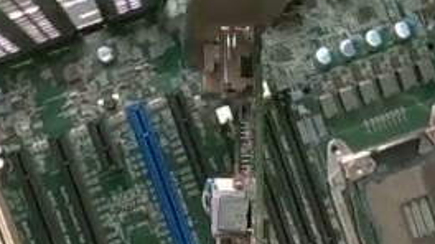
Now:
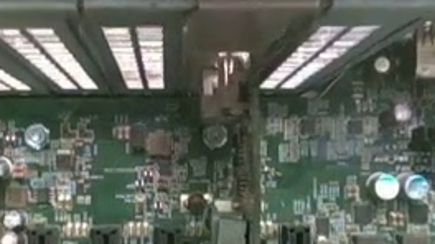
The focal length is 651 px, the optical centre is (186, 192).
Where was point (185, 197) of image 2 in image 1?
[100, 101]
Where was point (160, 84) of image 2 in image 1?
[57, 33]
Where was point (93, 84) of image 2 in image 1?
[16, 48]
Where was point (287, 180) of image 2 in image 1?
[161, 68]
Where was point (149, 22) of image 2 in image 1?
out of view
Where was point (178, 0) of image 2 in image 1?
out of view
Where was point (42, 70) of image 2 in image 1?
out of view
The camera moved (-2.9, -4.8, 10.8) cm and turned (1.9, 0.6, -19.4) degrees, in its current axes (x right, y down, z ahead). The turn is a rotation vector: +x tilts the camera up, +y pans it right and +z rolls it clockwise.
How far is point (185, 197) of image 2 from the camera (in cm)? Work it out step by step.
In image 1: (100, 101)
Lens distortion: small
Without the rotation = (100, 101) rotated by (-1.9, -0.6, 19.4) degrees = (125, 98)
Disparity in y = 98 − 197 = -99 px
Pixels from centre = 98 − 192 = -94 px
Depth = (focal length × move down − pixels from centre × move ahead) ÷ disparity = (651 × (-4.8) − (-94) × 10.8) ÷ (-99) = (-3124.8 − (-1015.2)) ÷ (-99) = -2109.6 ÷ (-99) = 21.3 cm
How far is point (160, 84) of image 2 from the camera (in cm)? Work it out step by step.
In image 1: (57, 33)
Lens distortion: small
Without the rotation = (57, 33) rotated by (-1.9, -0.6, 19.4) degrees = (107, 20)
Disparity in y = 20 − 84 = -64 px
Pixels from centre = 20 − 192 = -172 px
Depth = (focal length × move down − pixels from centre × move ahead) ÷ disparity = (651 × (-4.8) − (-172) × 10.8) ÷ (-64) = (-3124.8 − (-1857.6)) ÷ (-64) = -1267.2 ÷ (-64) = 19.8 cm
